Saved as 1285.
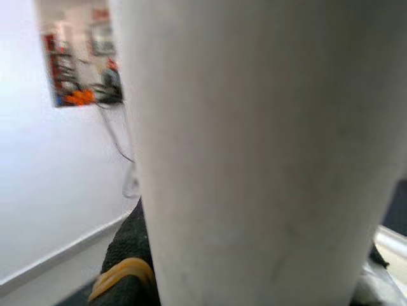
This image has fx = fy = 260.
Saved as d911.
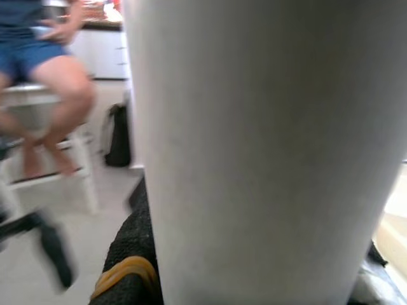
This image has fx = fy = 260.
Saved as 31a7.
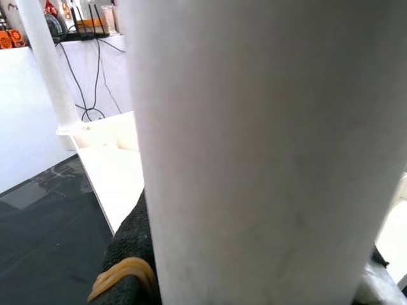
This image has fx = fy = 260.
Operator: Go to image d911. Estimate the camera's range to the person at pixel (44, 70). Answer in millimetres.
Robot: 914 mm
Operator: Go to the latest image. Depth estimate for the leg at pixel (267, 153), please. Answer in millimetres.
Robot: 47 mm
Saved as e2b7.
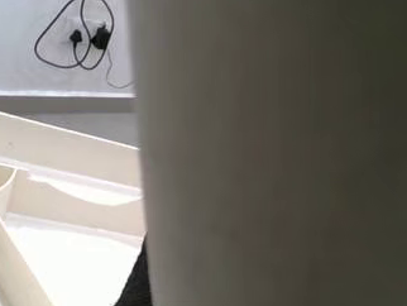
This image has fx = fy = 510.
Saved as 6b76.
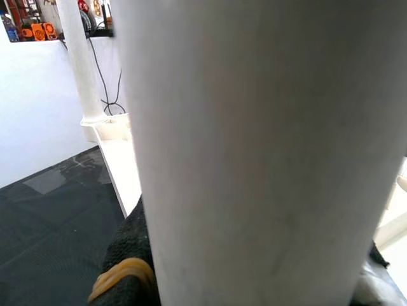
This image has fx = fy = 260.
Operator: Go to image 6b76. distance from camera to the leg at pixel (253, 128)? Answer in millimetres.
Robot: 46 mm
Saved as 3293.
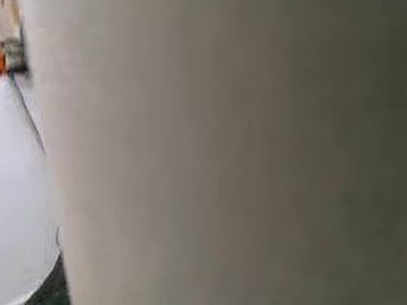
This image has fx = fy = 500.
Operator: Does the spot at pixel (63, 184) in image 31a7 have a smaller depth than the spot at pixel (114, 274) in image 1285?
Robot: Nope
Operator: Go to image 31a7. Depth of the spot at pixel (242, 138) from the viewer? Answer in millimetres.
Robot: 47 mm
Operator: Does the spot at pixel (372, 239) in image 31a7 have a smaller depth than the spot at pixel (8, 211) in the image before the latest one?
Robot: Yep
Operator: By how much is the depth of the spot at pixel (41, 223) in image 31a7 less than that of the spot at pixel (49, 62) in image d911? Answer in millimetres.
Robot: 614 mm
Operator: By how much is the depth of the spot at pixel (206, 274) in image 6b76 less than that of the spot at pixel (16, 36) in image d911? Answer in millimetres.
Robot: 836 mm
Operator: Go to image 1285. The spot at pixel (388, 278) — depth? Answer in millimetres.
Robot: 62 mm
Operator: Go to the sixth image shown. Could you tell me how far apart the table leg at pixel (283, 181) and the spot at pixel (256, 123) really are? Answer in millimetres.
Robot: 6 mm
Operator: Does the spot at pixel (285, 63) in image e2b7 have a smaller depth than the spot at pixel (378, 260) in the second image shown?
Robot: Yep
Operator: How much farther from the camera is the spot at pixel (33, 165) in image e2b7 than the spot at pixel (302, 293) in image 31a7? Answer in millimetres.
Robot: 293 mm
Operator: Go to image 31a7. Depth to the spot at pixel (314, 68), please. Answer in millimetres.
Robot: 42 mm
